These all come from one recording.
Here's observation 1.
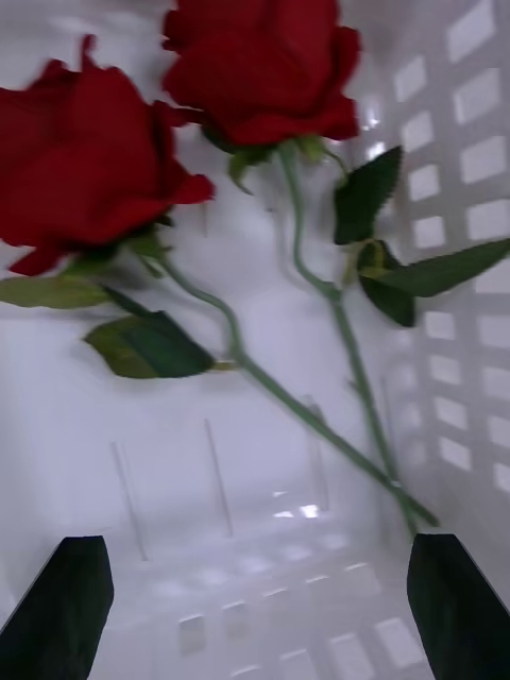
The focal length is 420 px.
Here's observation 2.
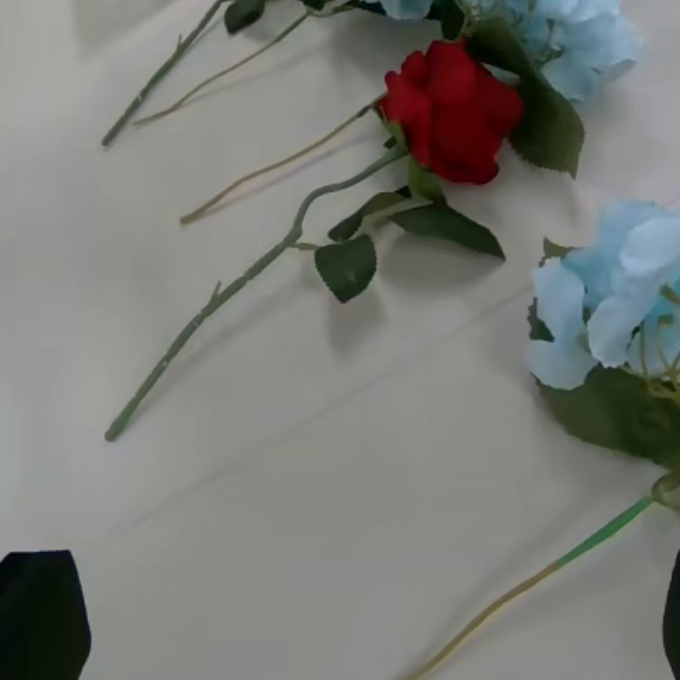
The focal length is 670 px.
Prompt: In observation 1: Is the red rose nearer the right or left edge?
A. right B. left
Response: B.

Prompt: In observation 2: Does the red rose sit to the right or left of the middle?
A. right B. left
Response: A.

